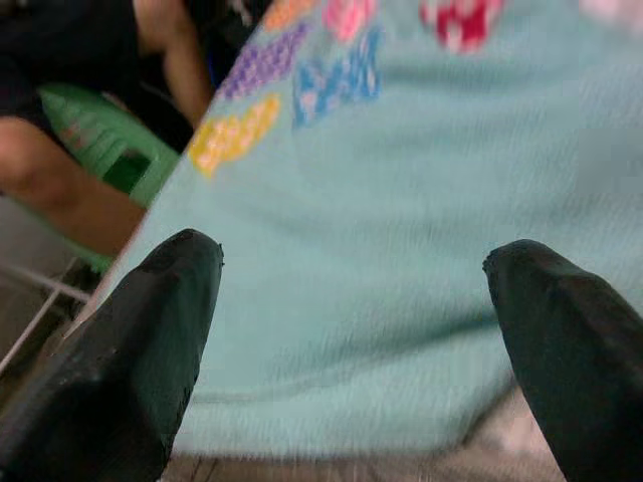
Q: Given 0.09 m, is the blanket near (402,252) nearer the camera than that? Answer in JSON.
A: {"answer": false}
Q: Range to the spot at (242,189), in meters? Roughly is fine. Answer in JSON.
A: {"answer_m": 0.34}
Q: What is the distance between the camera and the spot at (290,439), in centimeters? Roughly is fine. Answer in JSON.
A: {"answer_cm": 17}
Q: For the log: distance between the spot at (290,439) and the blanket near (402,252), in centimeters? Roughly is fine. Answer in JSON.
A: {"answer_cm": 10}
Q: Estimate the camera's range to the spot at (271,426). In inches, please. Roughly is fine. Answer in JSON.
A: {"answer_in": 7}
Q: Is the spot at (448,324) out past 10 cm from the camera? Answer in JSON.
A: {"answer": true}
